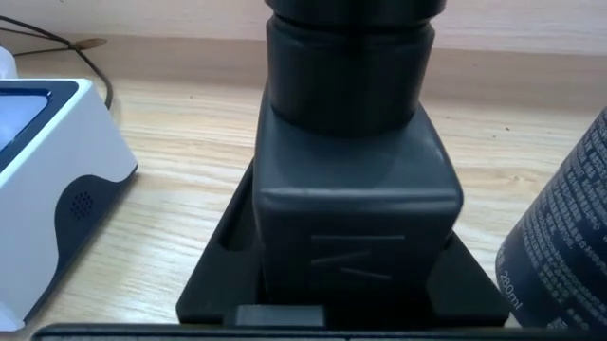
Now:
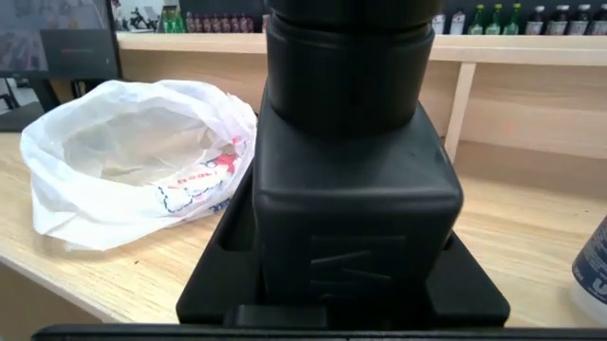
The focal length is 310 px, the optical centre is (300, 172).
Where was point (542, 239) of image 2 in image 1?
hidden
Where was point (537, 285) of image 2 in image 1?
hidden
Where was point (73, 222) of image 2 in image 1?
out of view
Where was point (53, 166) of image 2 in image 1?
out of view
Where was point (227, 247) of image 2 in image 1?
on the gripper
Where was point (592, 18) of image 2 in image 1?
out of view
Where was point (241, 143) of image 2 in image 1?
out of view
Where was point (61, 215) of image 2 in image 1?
out of view
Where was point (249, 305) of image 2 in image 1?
on the gripper
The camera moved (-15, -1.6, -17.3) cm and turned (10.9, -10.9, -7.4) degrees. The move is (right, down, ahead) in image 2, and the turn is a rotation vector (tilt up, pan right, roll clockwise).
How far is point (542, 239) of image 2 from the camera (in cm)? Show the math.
Same point in image 1: hidden, so can't triangulate
Depth by eye ≈ 35.0 cm
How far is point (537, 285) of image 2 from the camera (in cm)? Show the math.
Same point in image 1: hidden, so can't triangulate
Depth by eye ≈ 29.9 cm
